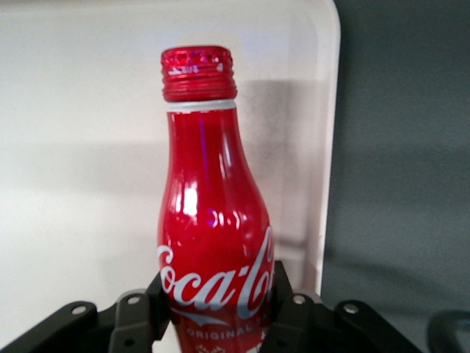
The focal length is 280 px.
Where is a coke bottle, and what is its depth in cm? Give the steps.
Position in the image: (216, 251)
Edges: (163, 199), (261, 199)
Size in the image = 261 - 163 = 98 px
Physical size ≈ 3.8 cm
Distance from the camera = focal length · physical size / size in the image = 280 · 3.8 / 98 = 10.9 cm
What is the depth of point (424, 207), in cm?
15.3
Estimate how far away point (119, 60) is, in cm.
17.4
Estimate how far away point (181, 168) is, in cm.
10.2
